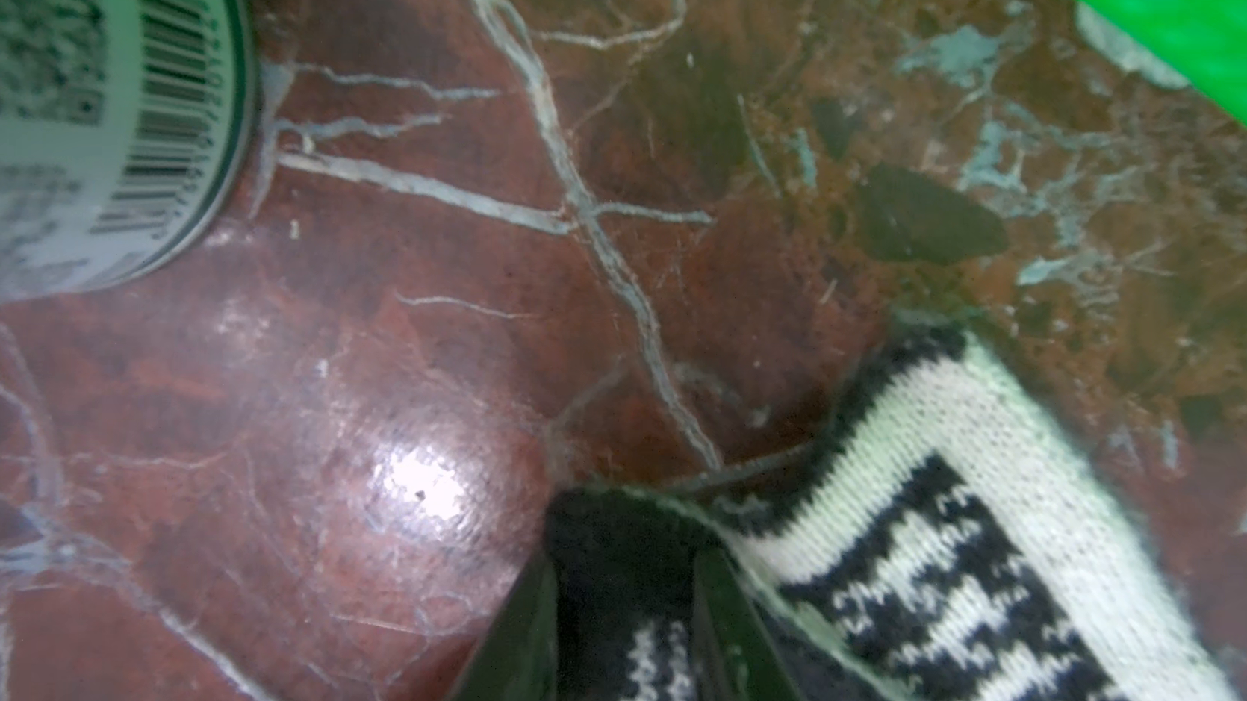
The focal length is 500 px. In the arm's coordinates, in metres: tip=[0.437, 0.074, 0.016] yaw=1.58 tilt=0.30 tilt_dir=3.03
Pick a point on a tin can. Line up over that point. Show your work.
Tin can: at (83, 52)
Going straight down, the gripper lands at: (625, 574)
Gap right in the image ≈ -0.059 m
Gap up in the image ≈ 0.081 m
Image right, in the arm's axes = (cos(yaw), sin(yaw)) = (cos(1.58), sin(1.58)) = (-0.009, 1.000)
Image up, in the arm's axes = (-sin(yaw), cos(yaw)) = (-1.000, -0.009)
Move = gap right × image right + gap up × image up = -0.059 × (-0.009, 1.000) + 0.081 × (-1.000, -0.009) = (-0.080, -0.060) m
New position = tip + move = (0.437, 0.074) + (-0.080, -0.060) = (0.357, 0.014) m
Length of the move = √((-0.080)² + (-0.060)²) = 0.100 m
Lined up before the move (within 0.02 m)? 0.100 ≥ 0.02, so no
